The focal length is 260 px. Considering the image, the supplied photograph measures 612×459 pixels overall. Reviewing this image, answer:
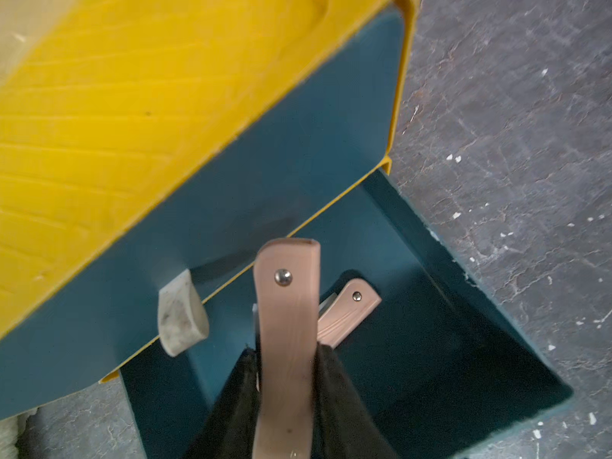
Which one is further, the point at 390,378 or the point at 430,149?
the point at 430,149

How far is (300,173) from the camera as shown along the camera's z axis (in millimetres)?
76

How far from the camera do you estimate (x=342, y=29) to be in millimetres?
48

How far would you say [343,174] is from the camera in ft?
0.293

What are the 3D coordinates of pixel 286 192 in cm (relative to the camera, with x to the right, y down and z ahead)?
(-0.7, -1.1, 8.1)

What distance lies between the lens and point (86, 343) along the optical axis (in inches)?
3.12

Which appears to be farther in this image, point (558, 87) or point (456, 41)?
point (456, 41)

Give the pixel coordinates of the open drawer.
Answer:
(415, 246)

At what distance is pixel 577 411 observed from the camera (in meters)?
0.209

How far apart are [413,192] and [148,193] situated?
0.818 ft

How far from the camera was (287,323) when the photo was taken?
7.5 centimetres

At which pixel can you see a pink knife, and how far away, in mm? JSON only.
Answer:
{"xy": [287, 318], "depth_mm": 74}

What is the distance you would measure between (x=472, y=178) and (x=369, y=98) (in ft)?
0.750

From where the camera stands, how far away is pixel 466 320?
0.216 metres

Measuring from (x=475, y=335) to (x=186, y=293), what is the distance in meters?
0.223

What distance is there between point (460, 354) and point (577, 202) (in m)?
0.152

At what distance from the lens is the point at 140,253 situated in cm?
6.4

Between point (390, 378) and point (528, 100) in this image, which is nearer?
point (390, 378)

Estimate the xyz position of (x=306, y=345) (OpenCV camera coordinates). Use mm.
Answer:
(0, 31, 76)
